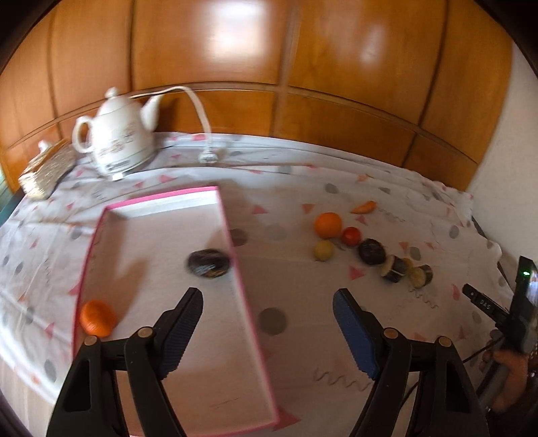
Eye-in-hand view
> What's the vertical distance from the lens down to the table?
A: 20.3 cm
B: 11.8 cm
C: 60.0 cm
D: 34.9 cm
A
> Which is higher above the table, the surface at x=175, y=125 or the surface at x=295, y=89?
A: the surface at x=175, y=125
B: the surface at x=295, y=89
B
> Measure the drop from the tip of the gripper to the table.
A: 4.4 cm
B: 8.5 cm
B
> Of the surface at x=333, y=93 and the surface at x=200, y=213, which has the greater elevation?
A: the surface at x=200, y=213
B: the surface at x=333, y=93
B
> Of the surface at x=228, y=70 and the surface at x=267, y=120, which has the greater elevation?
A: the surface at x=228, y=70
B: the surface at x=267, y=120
A
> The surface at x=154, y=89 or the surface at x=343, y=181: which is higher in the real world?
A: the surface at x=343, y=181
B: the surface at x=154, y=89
B
